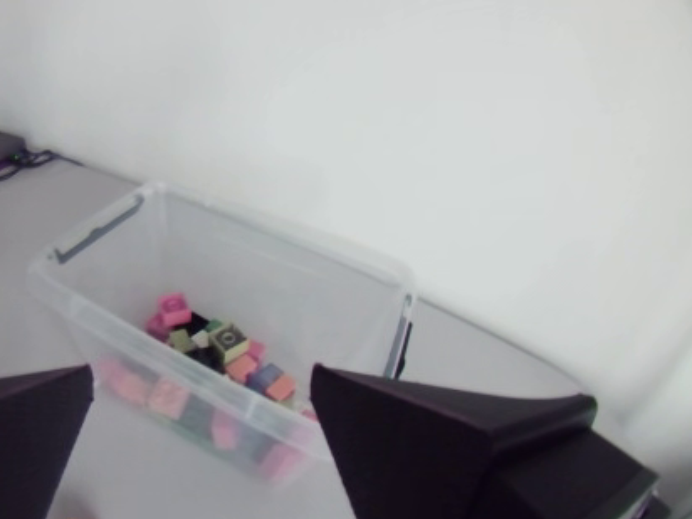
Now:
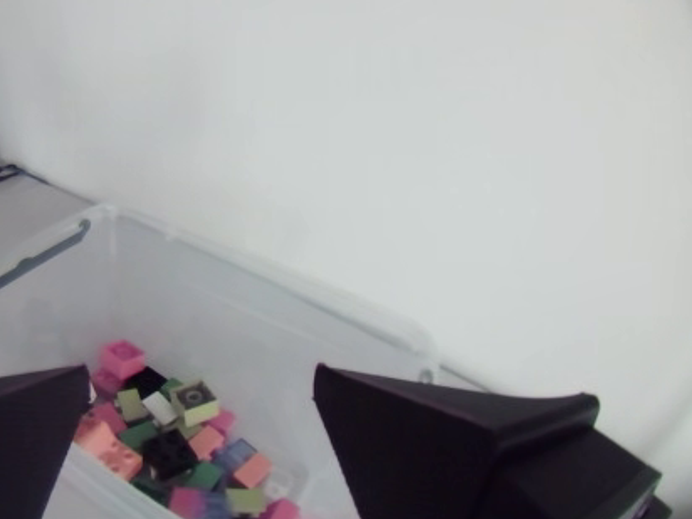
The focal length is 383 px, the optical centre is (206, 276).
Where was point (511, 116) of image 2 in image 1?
[486, 92]
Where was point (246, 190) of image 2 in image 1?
[264, 163]
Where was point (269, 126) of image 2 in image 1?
[281, 108]
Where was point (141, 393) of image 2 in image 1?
[189, 332]
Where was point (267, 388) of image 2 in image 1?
[289, 321]
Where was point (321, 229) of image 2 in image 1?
[330, 193]
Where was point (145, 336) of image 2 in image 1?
[189, 287]
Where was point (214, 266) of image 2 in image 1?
[243, 226]
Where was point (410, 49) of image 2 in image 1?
[396, 39]
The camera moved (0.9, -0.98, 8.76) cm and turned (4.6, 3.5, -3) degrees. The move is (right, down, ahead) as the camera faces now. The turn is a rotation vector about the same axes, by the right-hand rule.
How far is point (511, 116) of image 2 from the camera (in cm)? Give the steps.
Same point in image 1: (486, 92)
Lens distortion: too large to triangulate
Depth ≈ 27.7 cm
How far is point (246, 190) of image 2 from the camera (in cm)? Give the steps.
Same point in image 1: (264, 163)
Lens distortion: small
Corrected for the turn = (264, 163) rotated by (-4.6, -3.5, 3) degrees = (244, 199)
Parallax in y = 199 - 190 = 9 px, too small to triangulate
Depth ≈ 51.4 cm
